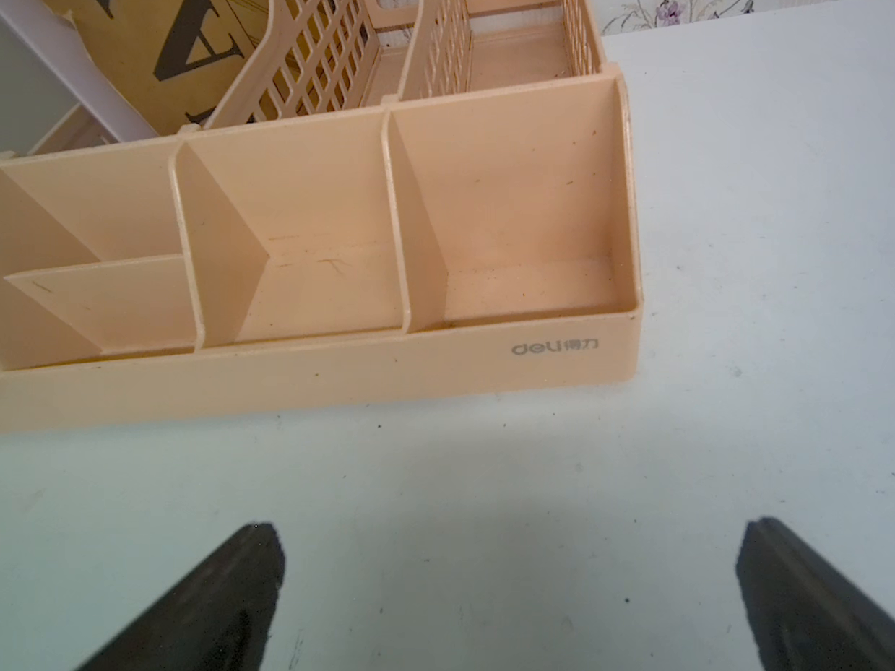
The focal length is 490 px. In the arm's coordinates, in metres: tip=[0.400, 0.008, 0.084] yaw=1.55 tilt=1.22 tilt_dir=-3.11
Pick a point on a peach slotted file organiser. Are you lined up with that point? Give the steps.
Peach slotted file organiser: at (368, 271)
Where the gripper would land if lowered straight down: (548, 621)
Gap right in the picture: about -0.070 m
Gap up in the picture: about 0.116 m
Picture right, in the arm's axes = (cos(yaw), sin(yaw)) = (cos(1.55), sin(1.55)) = (0.021, 1.000)
Picture up, in the arm's axes = (-sin(yaw), cos(yaw)) = (-1.000, 0.021)
Move = gap right * picture right + gap up * picture up = -0.070 * (0.021, 1.000) + 0.116 * (-1.000, 0.021) = (-0.117, -0.068) m
Goal = tip + move = (0.400, 0.008) + (-0.117, -0.068) = (0.283, -0.060) m
Distance to move = sqrt((-0.117)^2 + (-0.068)^2) = 0.135 m
Lined up (within 0.02 m)? 0.135 >= 0.02, so no
